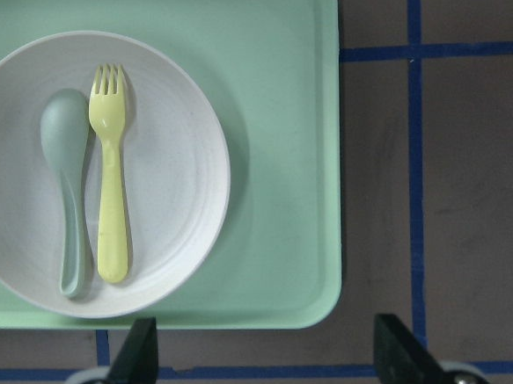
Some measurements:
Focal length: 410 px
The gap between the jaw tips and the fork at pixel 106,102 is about 203 millimetres.
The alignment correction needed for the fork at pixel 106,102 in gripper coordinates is 104 millimetres to the left and 101 millimetres up.
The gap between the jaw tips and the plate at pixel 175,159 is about 173 millimetres.
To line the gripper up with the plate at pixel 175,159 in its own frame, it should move 57 millimetres to the left and 60 millimetres up.
